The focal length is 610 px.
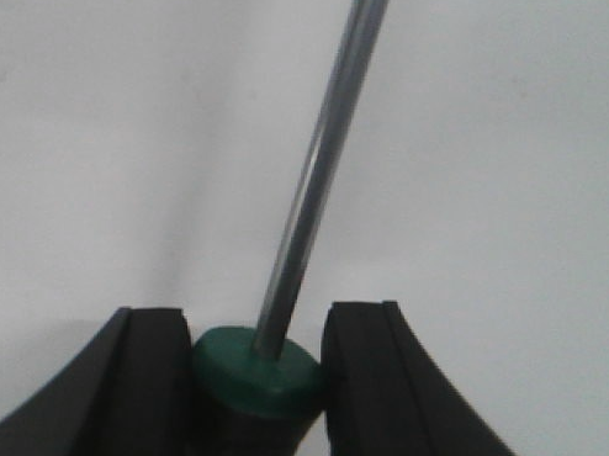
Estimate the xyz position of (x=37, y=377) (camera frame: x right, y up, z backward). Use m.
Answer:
(-0.062, -0.035, -0.141)

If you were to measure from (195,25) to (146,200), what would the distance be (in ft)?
0.134

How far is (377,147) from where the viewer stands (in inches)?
5.89

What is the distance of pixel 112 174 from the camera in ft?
0.440

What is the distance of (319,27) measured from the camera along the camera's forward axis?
138mm

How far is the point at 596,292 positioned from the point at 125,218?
0.127m

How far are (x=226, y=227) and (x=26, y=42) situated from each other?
59 mm

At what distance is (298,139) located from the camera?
0.144 m

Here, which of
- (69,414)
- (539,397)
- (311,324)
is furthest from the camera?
(539,397)

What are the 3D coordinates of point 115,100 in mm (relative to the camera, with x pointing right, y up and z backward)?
(-41, 28, -130)

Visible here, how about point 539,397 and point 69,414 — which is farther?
point 539,397

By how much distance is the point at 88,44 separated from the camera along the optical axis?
0.126 metres

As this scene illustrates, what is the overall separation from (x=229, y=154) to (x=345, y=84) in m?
0.041

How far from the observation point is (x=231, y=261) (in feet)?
0.481

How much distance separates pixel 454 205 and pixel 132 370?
0.095 m

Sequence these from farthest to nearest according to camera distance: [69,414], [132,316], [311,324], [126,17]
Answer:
[311,324], [126,17], [132,316], [69,414]

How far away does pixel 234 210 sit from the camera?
0.472 ft

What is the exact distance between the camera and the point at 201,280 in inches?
5.76

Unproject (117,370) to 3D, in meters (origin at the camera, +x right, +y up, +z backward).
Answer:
(-0.028, -0.021, -0.091)

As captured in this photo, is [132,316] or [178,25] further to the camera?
[178,25]

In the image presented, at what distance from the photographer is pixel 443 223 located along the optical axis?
158 mm

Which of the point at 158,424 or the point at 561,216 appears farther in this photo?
the point at 561,216

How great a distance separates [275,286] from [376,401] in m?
0.034
